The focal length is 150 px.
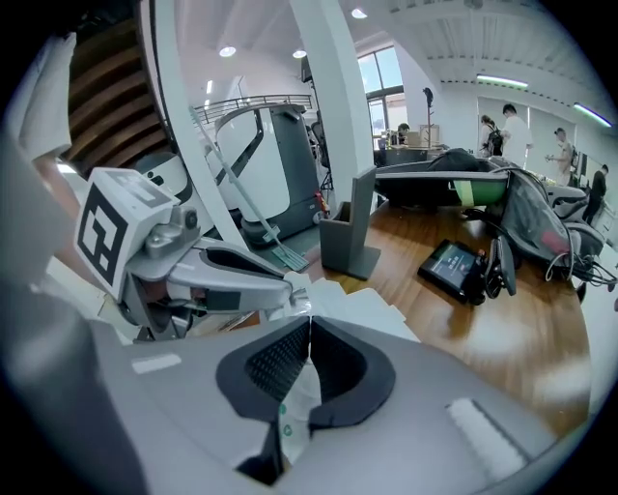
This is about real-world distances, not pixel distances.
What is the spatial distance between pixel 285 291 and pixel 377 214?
0.378m

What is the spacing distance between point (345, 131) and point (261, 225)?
88.4cm

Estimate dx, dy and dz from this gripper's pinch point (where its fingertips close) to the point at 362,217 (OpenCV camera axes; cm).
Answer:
(8.2, -9.4, 9.4)

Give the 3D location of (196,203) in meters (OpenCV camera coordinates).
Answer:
(-0.976, -0.363, 1.038)

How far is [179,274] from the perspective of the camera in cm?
8.3

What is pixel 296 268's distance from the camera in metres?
0.953

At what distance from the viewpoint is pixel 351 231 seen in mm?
191

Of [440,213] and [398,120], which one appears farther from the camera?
[398,120]

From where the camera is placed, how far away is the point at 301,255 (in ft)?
3.465

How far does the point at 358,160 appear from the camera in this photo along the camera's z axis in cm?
81.3

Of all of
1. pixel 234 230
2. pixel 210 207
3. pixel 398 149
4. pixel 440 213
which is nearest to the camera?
pixel 440 213

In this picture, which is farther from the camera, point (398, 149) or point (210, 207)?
point (398, 149)

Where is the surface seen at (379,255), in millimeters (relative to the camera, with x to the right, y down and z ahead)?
(130, 19, 263)

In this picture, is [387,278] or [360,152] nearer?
[387,278]

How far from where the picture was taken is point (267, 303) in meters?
0.116

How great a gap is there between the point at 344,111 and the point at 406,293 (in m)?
0.974

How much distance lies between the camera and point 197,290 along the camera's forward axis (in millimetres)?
88

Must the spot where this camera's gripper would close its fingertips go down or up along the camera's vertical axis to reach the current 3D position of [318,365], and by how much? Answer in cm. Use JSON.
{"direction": "down", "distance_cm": 3.5}

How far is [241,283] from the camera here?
0.105 m

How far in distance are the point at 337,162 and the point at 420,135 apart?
4.632m

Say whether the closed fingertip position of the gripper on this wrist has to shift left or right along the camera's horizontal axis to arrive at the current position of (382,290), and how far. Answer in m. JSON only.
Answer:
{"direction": "right", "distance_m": 0.117}

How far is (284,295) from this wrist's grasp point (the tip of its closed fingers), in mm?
26

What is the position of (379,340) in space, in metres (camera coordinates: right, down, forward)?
(0.038, 0.051, 0.067)

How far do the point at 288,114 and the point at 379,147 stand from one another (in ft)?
2.921

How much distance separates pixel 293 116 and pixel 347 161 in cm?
53.2

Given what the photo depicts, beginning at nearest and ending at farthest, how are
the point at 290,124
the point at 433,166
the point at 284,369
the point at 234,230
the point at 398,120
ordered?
the point at 284,369, the point at 433,166, the point at 234,230, the point at 290,124, the point at 398,120

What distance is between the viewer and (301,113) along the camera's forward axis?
35.36 inches
